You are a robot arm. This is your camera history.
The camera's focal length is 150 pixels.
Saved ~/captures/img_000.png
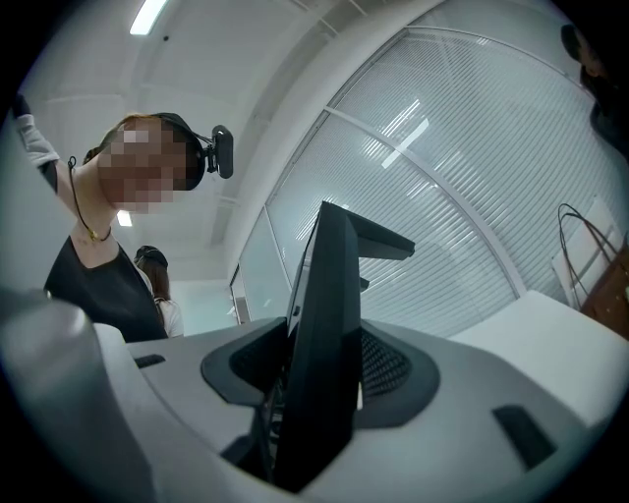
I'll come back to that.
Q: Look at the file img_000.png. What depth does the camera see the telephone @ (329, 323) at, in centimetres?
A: 8.7 cm
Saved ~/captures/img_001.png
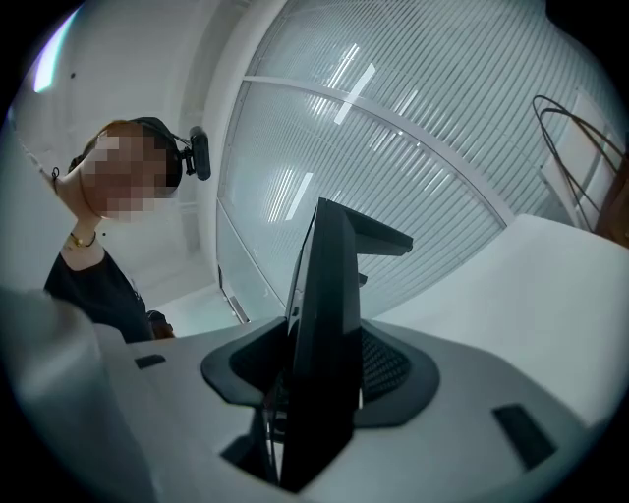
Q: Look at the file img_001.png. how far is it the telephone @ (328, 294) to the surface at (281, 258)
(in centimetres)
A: 76.6 cm
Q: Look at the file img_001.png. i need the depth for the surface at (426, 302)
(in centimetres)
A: 35.5 cm
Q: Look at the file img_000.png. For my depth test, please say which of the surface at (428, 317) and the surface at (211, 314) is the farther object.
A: the surface at (211, 314)
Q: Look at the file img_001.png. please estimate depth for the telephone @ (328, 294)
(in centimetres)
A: 9.6 cm
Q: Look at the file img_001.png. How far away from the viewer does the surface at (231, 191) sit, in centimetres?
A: 108.4 cm
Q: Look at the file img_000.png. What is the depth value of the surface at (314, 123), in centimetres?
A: 99.9 cm
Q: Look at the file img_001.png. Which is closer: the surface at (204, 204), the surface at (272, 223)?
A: the surface at (272, 223)
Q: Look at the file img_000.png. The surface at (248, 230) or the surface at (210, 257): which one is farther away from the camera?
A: the surface at (210, 257)
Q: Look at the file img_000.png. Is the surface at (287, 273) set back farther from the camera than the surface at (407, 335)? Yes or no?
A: yes
